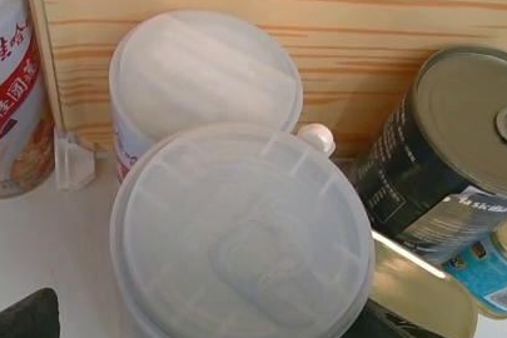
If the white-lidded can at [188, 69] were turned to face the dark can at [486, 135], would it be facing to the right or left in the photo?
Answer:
right
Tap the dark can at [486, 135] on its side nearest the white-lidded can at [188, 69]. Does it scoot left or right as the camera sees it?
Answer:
right
